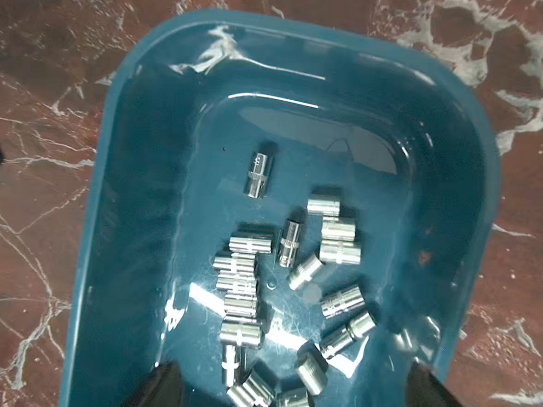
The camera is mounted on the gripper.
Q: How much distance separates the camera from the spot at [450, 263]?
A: Approximately 0.129 m.
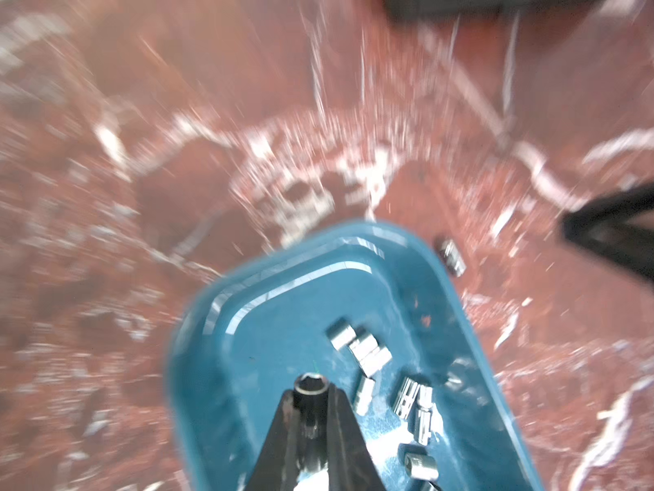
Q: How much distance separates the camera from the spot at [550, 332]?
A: Approximately 0.242 m.
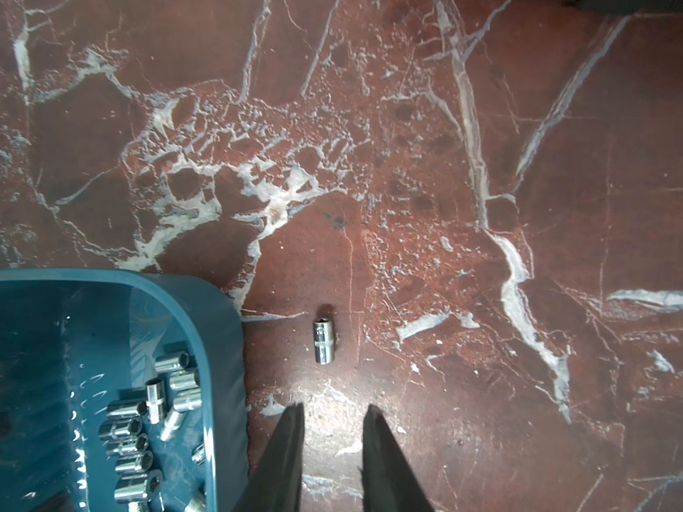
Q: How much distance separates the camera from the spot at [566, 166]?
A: Approximately 0.176 m.
